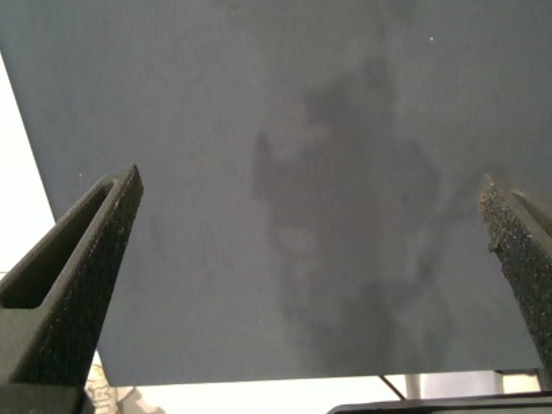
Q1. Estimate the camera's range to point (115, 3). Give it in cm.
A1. 31.2 cm, roughly.

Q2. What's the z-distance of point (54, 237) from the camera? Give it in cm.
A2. I'd say 9.1 cm.

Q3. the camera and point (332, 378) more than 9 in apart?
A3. Yep.

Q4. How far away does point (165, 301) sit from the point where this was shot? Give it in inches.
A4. About 15.1 in from the camera.

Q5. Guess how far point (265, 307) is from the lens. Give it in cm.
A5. I'd estimate 36.9 cm.

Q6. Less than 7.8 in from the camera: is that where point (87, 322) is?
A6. Yep.

